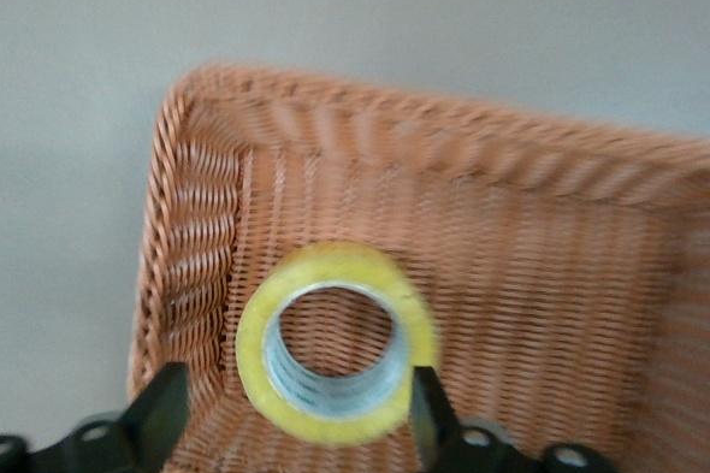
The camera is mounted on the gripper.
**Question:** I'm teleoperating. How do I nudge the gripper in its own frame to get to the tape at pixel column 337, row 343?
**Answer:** Right: 16 mm, down: 35 mm, forward: 153 mm.

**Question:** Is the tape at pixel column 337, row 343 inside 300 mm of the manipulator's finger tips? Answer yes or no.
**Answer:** Yes.

